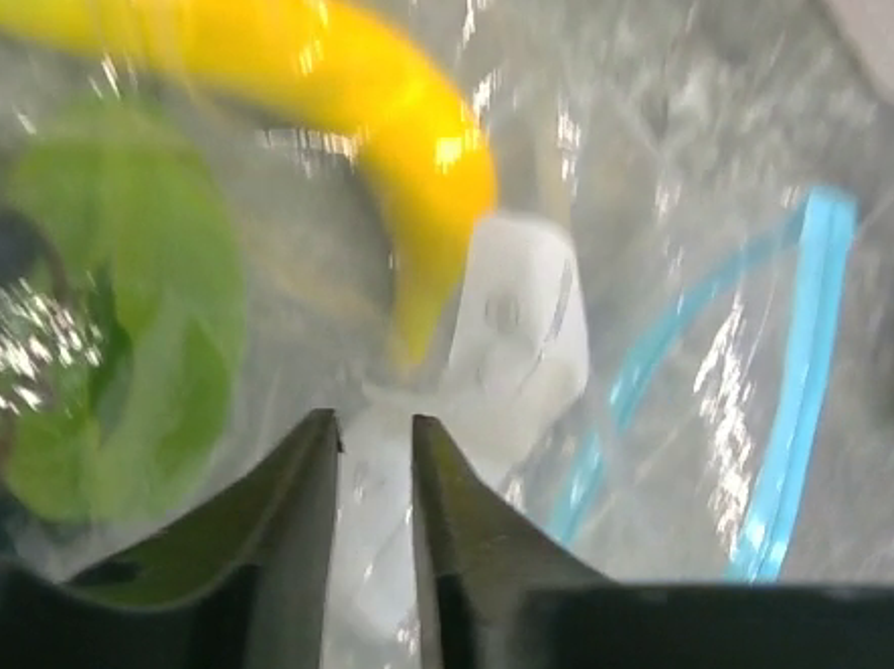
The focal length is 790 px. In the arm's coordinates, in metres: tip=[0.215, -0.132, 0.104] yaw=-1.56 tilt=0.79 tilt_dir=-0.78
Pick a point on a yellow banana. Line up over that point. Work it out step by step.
Yellow banana: at (176, 3)
Spot straight below the gripper: (192, 302)
Offset right in the picture: about -0.001 m
Offset up in the picture: about 0.078 m
Picture right, in the arm's axes = (cos(yaw), sin(yaw)) = (cos(-1.56), sin(-1.56)) = (0.011, -1.000)
Picture up, in the arm's axes = (-sin(yaw), cos(yaw)) = (1.000, 0.011)
Move = offset right * picture right + offset up * picture up = -0.001 * (0.011, -1.000) + 0.078 * (1.000, 0.011) = (0.078, 0.002) m
Goal = tip + move = (0.215, -0.132) + (0.078, 0.002) = (0.293, -0.130) m
Distance to move = sqrt(0.078^2 + 0.002^2) = 0.078 m
Lined up before moving (within 0.02 m)? 0.078 >= 0.02, so no
